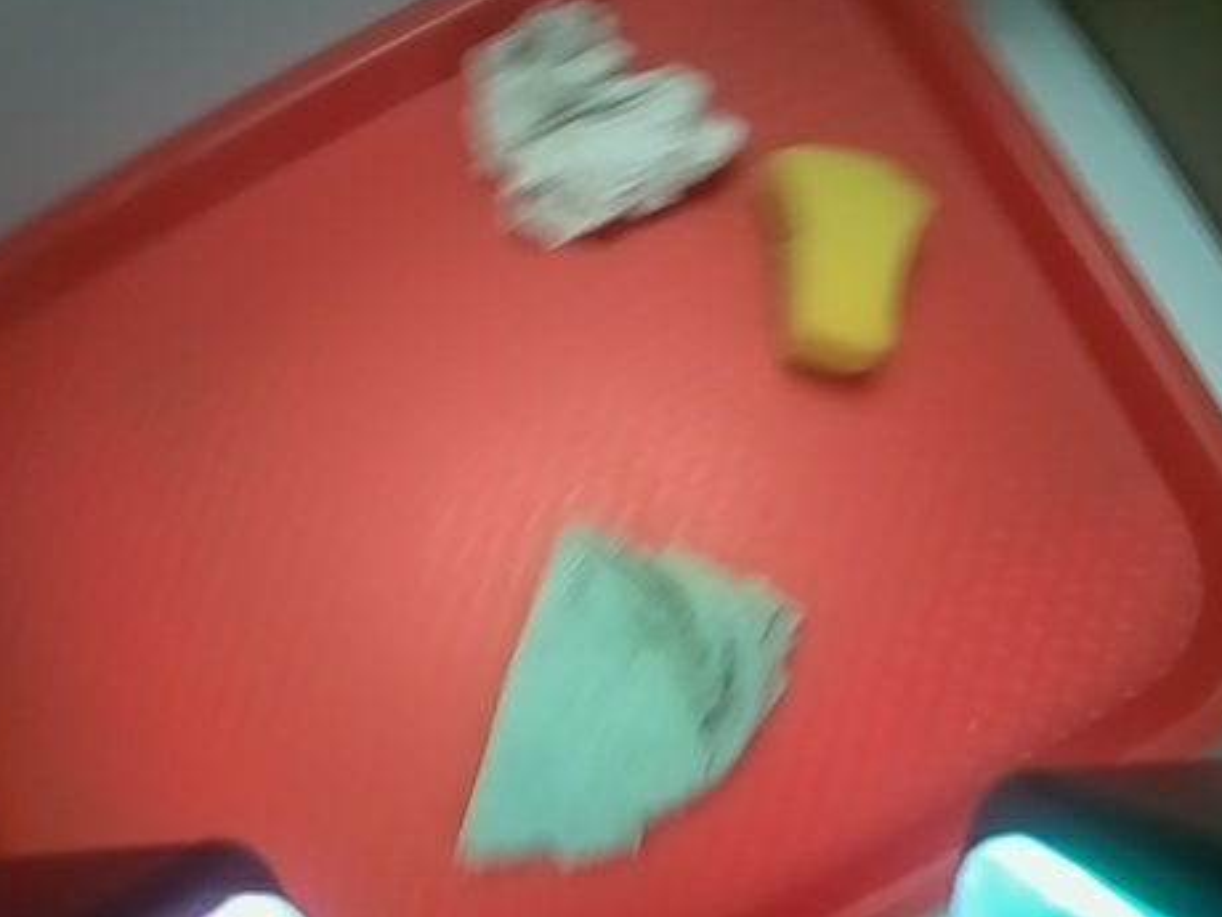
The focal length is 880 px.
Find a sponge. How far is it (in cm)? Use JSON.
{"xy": [846, 208], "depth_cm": 23.7}
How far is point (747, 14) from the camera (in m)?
0.277
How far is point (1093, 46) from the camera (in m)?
0.272
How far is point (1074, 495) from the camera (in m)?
0.255
